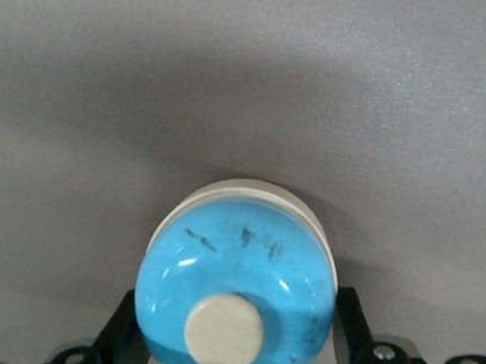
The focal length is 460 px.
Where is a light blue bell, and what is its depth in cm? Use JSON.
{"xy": [235, 302], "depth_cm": 10.9}
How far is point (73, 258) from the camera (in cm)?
16.4
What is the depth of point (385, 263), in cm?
16.1
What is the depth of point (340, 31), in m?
0.151
